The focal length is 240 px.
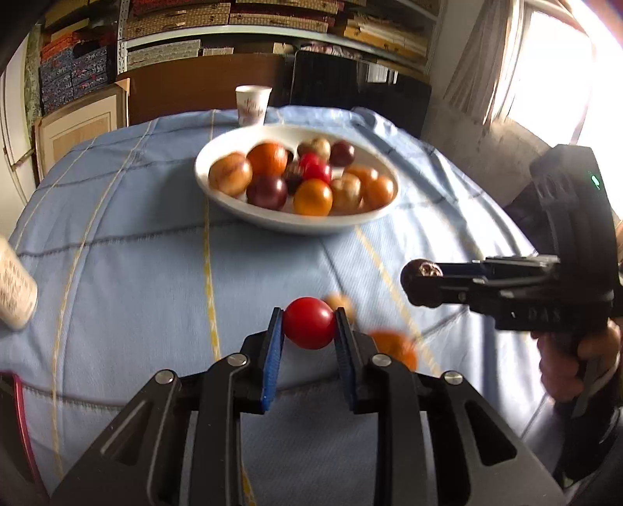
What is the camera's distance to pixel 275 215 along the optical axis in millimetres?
196

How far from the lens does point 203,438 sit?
0.142 feet

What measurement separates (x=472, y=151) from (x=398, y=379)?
1669 millimetres

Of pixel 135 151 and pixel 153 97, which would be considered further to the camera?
pixel 153 97

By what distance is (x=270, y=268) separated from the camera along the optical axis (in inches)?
8.00

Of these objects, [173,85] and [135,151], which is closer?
[135,151]

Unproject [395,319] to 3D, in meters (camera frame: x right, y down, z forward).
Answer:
(0.075, 0.053, 0.190)

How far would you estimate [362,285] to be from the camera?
20.8 centimetres

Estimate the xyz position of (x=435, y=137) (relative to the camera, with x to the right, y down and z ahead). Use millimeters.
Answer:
(903, -844, 1373)

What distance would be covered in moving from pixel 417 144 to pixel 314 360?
568mm

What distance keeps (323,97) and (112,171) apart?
116.2 cm

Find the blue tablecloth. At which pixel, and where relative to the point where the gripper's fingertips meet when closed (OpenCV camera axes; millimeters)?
(136, 273), offset (-152, -20, 43)

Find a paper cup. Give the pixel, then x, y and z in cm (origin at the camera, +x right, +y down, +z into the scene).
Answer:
[253,104], at (-10.6, -29.6, 38.9)

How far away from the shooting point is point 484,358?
167mm

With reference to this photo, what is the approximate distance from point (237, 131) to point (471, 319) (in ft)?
1.274

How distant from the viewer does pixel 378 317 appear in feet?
0.617

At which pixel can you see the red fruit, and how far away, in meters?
[310, 323], 0.110 meters

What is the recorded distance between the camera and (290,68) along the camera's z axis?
971 millimetres

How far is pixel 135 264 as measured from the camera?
0.178 m

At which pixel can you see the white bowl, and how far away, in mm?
(241, 210), 197 mm

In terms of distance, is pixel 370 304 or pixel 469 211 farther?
pixel 469 211
